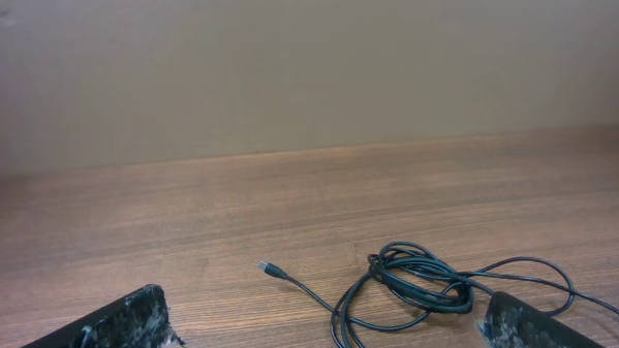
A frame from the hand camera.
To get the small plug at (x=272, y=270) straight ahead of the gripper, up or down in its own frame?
down
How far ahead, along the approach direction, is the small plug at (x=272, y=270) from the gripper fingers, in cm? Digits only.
19.1
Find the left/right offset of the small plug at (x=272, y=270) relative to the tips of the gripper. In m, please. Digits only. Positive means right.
-0.058
